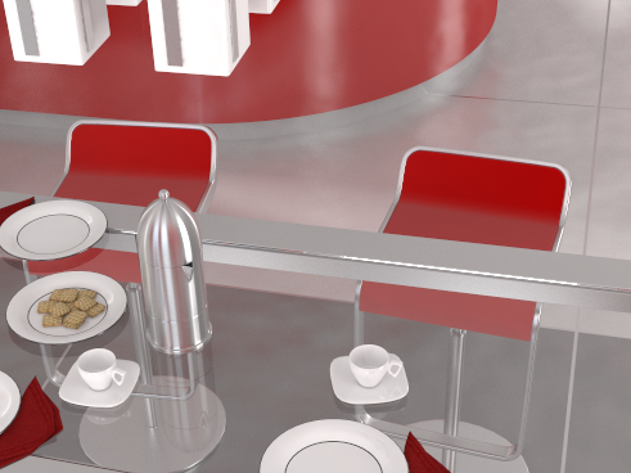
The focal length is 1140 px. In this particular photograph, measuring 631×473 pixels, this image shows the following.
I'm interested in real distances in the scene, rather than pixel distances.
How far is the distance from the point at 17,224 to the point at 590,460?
1.18m

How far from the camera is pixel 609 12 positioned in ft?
18.1

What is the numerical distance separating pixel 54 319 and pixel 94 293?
0.31 ft

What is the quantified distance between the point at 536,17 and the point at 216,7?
4.33 m

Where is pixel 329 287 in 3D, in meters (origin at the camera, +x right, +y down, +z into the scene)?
(0.02, 0.09, 2.04)

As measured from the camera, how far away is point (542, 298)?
200 cm

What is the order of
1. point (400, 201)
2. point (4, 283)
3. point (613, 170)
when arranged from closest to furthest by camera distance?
point (4, 283) < point (400, 201) < point (613, 170)

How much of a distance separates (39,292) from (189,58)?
2.47 ft

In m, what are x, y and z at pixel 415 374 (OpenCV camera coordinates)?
(0.16, 0.22, 1.84)

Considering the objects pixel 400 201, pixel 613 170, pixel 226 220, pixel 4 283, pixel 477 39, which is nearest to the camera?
pixel 4 283

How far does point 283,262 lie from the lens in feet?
6.91

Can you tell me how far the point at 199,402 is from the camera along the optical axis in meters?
1.79

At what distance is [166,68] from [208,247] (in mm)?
735

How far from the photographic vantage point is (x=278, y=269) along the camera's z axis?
2.09 meters

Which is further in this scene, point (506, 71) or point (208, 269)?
point (506, 71)

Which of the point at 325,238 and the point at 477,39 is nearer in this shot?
the point at 325,238

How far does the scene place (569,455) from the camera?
1.68 meters

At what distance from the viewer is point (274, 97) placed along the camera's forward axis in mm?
4465

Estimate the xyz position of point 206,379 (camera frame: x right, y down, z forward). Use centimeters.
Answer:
(-18, 23, 183)

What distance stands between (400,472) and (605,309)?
0.54 metres

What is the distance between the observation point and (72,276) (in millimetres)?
2058

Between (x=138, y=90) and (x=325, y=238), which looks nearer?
(x=325, y=238)

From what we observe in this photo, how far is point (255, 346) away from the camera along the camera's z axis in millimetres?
1902
